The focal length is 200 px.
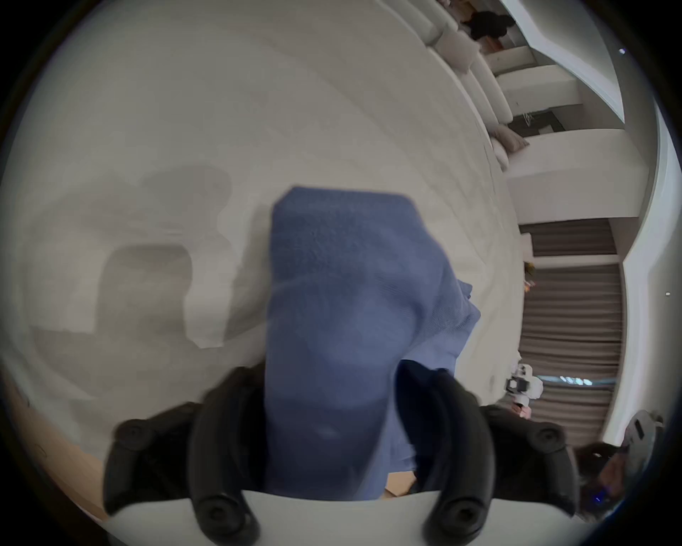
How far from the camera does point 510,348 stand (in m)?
0.721

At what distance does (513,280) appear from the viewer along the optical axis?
660 millimetres
